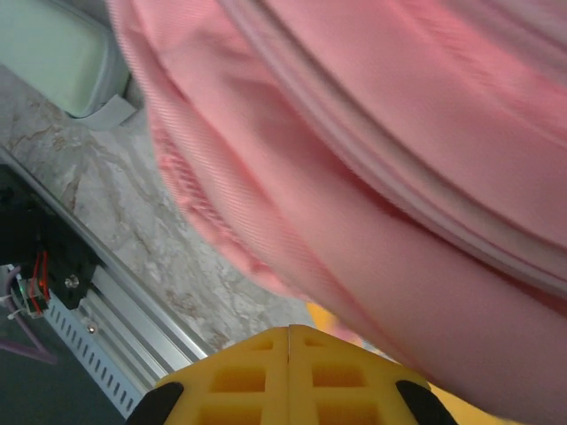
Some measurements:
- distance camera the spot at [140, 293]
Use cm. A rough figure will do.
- 31 cm
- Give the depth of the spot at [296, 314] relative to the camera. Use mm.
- 237 mm
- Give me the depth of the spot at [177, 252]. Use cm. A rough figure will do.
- 29 cm
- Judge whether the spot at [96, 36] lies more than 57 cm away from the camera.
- no
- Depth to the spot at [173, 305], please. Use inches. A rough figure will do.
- 12 in
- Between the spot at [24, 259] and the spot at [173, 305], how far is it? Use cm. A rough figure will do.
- 19 cm
